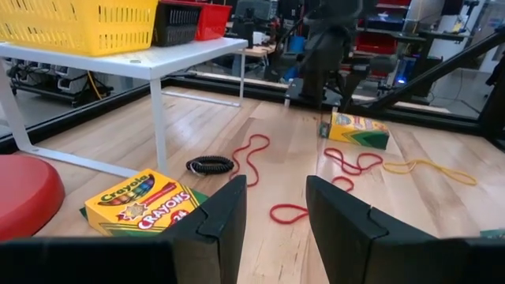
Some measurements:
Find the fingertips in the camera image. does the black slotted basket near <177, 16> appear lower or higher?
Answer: higher
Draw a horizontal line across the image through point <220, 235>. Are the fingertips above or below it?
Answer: above
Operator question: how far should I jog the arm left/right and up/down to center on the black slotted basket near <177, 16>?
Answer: left: 4.6 inches, up: 4.0 inches
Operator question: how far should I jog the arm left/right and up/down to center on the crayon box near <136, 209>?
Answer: left: 4.5 inches, down: 3.0 inches
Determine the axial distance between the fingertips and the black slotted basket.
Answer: approximately 11.3 inches
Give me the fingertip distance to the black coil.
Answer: approximately 9.2 inches
